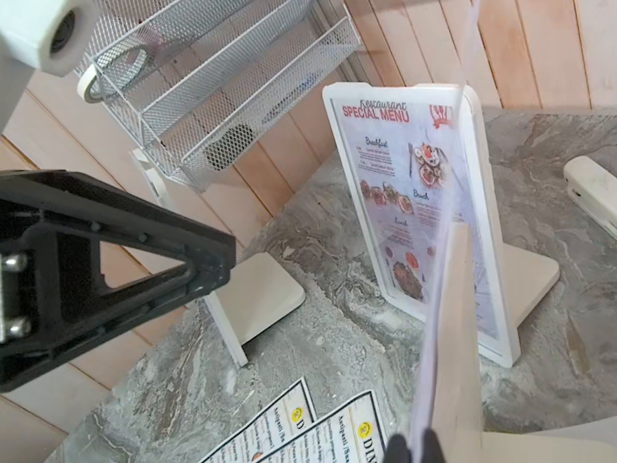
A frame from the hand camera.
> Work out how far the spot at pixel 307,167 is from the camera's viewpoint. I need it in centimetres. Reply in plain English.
From the lens, the spot at pixel 307,167 is about 82.2 centimetres away.
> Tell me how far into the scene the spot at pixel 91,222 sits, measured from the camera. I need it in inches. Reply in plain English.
The range from the camera to the spot at pixel 91,222 is 7.2 inches.
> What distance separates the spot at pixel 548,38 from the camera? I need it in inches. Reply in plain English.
In camera coordinates, the spot at pixel 548,38 has a depth of 20.1 inches.
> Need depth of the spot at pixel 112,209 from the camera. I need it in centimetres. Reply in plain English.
The depth of the spot at pixel 112,209 is 19.0 centimetres.
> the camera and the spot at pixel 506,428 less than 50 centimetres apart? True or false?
True
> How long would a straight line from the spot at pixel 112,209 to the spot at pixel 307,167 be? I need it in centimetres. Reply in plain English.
Between the spot at pixel 112,209 and the spot at pixel 307,167, the distance is 64.4 centimetres.
